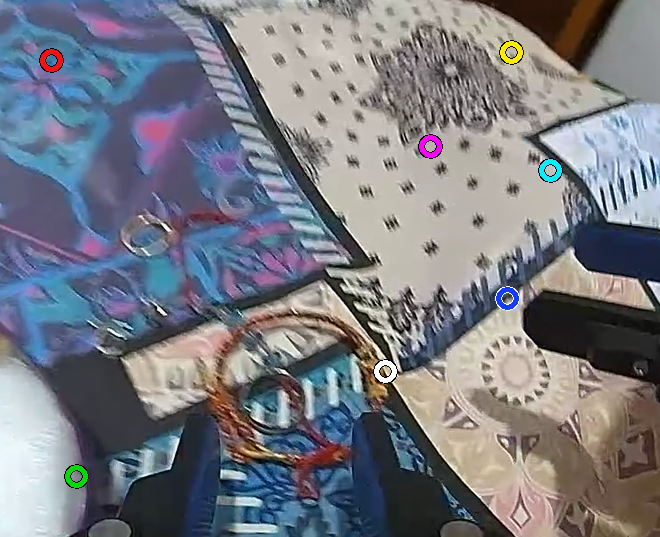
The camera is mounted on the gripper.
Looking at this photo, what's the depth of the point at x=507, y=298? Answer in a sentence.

That's 0.221 metres.

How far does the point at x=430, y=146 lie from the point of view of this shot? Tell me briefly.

0.268 metres, roughly.

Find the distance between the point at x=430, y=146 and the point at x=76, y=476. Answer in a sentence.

It's about 0.218 metres.

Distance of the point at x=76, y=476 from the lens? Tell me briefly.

Looks like 0.123 metres.

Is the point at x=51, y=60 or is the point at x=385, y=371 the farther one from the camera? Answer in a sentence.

The point at x=51, y=60 is the farther one.

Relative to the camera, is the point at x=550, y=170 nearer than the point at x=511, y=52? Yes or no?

yes

